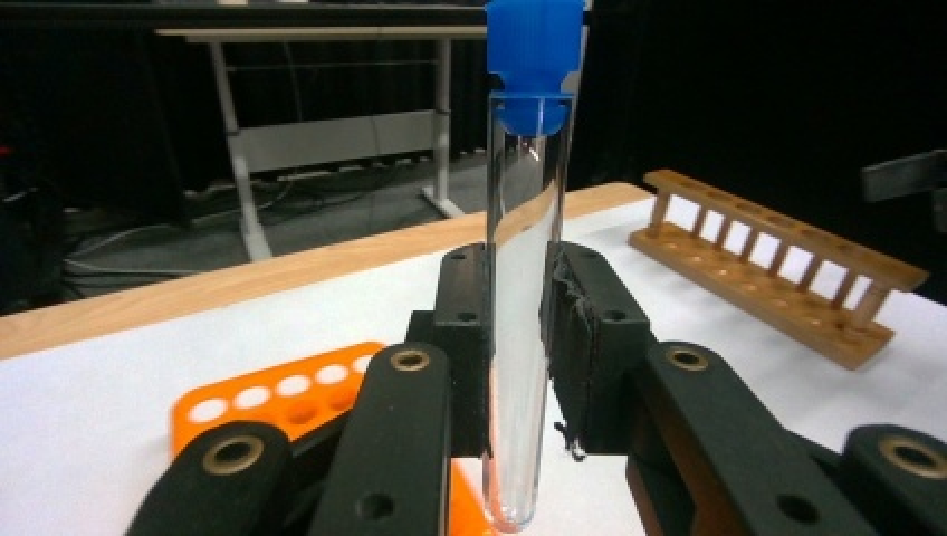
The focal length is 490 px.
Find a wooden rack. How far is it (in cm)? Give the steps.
Location: (840, 331)
Endpoints: (752, 313), (790, 217)
Apparent size = sqrt((790 - 752)^2 + (313 - 217)^2) = 103 px
True size ≈ 9.0 cm
Depth = focal length * true size / apparent size = 490 * 9.0 / 103 = 42.8 cm
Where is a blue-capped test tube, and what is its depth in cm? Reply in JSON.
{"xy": [534, 27], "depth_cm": 6.4}
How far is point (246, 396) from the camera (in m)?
0.28
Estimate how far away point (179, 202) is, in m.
1.50
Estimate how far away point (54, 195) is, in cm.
159.8
